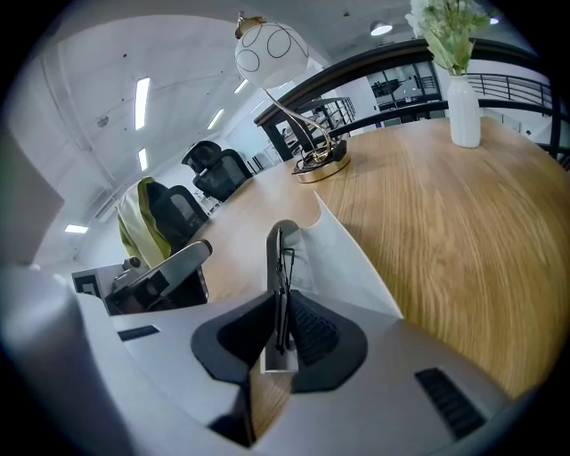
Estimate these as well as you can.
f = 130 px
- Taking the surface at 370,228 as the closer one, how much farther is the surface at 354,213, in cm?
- 3.0 centimetres
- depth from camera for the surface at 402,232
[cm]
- 11.5 centimetres
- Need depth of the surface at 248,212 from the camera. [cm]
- 39.4 centimetres
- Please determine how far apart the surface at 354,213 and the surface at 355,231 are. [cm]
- 3.3 centimetres
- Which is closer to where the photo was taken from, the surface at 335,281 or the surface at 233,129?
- The surface at 335,281
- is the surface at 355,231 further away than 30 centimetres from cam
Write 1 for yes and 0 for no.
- 0
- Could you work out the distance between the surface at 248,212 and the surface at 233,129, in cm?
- 538.7 centimetres
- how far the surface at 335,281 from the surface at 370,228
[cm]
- 7.3 centimetres
